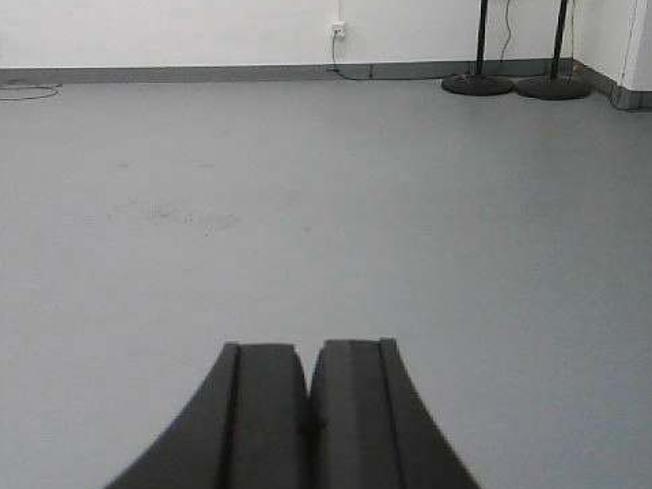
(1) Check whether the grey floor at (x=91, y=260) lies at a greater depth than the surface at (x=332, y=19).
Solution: No
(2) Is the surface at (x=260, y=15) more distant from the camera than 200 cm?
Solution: Yes
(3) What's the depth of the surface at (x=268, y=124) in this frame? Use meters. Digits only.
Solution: 3.135
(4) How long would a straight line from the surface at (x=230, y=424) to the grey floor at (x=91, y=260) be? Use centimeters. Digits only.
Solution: 198.5
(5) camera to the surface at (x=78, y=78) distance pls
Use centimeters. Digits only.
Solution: 386.4
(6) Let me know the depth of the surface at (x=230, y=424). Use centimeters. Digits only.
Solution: 11.5
